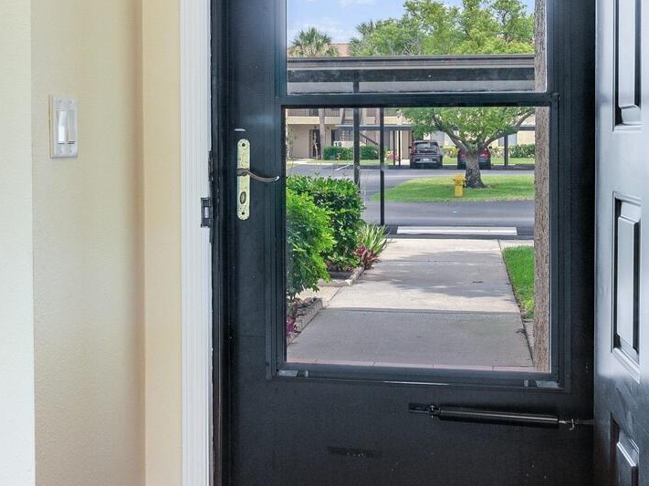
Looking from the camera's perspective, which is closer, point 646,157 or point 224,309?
point 646,157

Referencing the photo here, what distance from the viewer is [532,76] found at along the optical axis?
227 cm

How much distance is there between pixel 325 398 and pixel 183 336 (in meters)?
0.39

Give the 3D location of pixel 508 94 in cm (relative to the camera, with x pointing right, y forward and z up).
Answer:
(44, 228, 36)

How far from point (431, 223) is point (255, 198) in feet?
1.44

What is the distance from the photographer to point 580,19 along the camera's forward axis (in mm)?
2241

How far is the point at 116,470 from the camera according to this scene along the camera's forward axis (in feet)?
7.02

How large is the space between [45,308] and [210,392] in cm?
69

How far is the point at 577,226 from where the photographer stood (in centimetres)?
231

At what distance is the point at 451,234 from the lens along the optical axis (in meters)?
2.34

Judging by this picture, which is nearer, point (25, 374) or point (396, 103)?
point (25, 374)

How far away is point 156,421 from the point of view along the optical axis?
235cm

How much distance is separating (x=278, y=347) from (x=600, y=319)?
0.77m

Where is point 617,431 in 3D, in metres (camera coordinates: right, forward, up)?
(0.58, 2.00, -0.37)

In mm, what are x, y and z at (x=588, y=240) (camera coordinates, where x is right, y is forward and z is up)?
(621, 2317, 13)

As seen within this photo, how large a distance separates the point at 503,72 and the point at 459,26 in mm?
152

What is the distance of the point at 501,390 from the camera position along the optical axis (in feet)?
7.76

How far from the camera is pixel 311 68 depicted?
233 cm

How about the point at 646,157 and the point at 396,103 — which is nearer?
the point at 646,157

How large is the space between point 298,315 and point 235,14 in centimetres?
77

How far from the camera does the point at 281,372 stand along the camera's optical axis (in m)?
2.42
